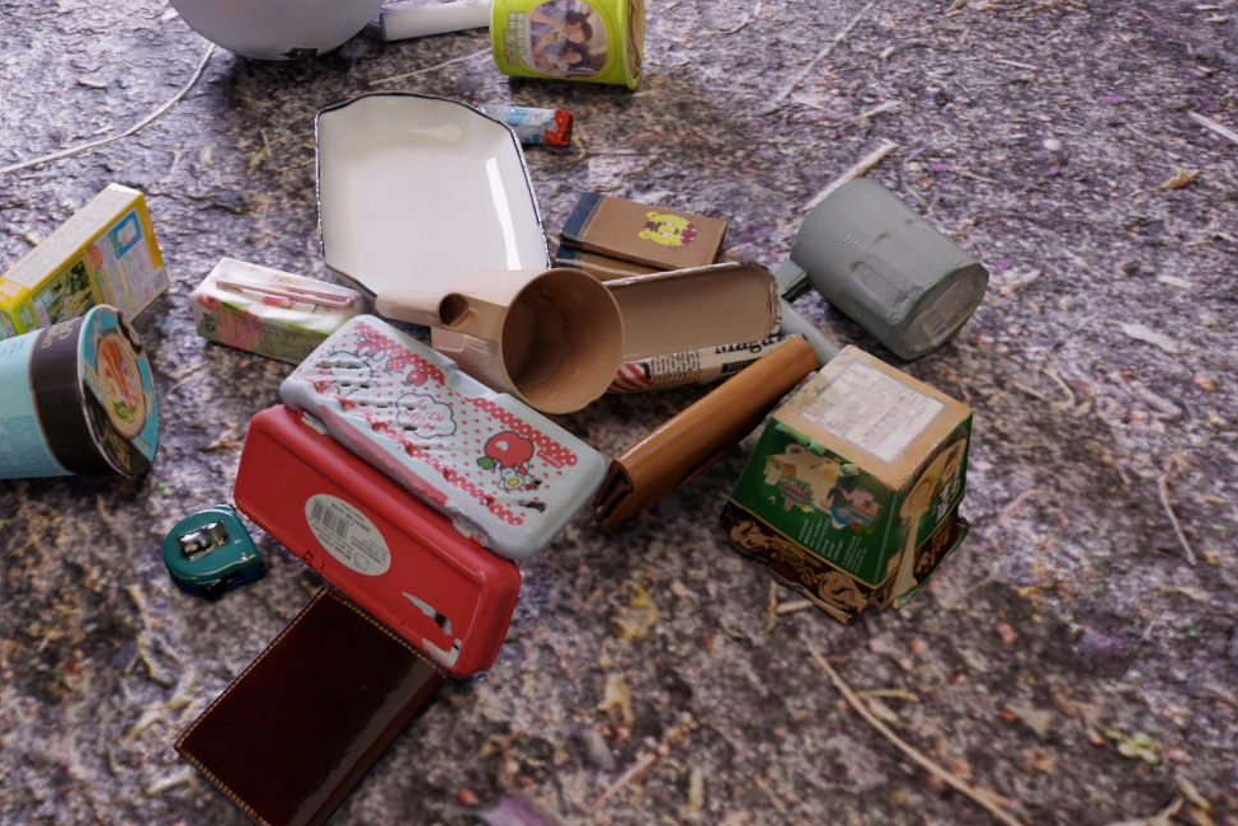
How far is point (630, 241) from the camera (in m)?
0.846
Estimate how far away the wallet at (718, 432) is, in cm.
67.9
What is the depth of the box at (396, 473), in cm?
66.1
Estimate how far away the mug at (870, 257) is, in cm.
79.2
